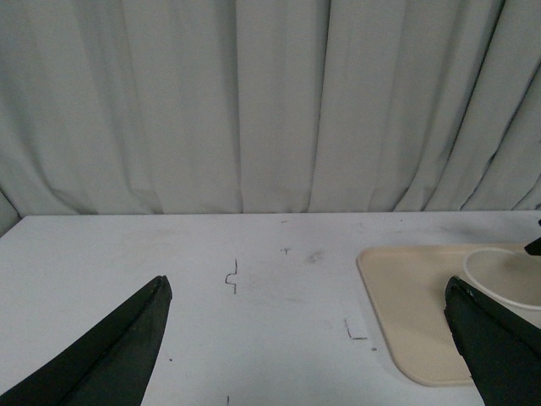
Query: distance from camera to the spot at (252,43)?
Result: Approx. 43.0 cm.
Query: Depth to the spot at (406,39), please.
Result: Approx. 45.4 cm.
Query: How far is the spot at (504,112) from where the picture was taken?
Result: Approx. 49.8 cm.
Query: From the viewpoint of this shot, is the spot at (322,61) under 80 cm away?
Result: Yes.
Query: Depth of the spot at (292,74) from the viewer?
Result: Approx. 45.6 cm.
Query: What is the Euclidean distance between the spot at (406,39) and the spot at (136,265)?
Result: Approx. 49.7 cm.
Query: From where this photo was taken, how far away is the spot at (136,265)?
Result: Approx. 49.9 cm.
Query: the spot at (13,299) further than 80 cm from cam
Result: No.
